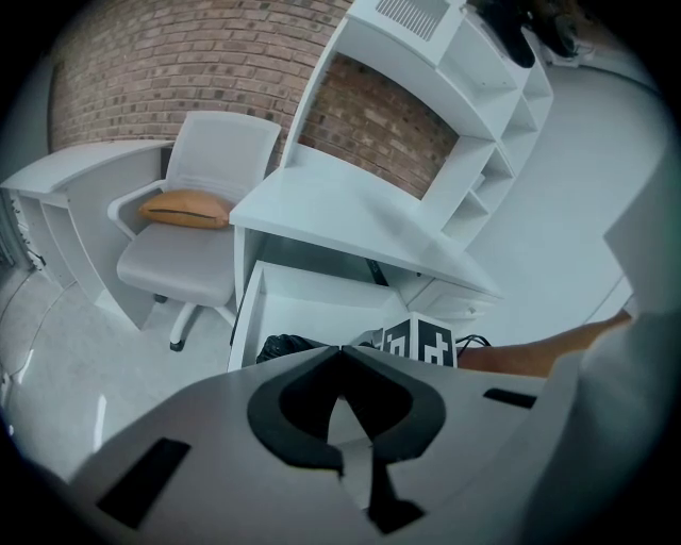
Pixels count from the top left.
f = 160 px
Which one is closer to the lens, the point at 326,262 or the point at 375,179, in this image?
the point at 326,262
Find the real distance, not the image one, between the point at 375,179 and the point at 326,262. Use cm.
50.0 centimeters
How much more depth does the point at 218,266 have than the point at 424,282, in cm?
11.3 centimeters
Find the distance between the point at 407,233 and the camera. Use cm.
38.9 centimeters
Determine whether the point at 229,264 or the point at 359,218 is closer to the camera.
the point at 359,218
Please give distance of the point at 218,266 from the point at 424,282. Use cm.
60.9 centimeters
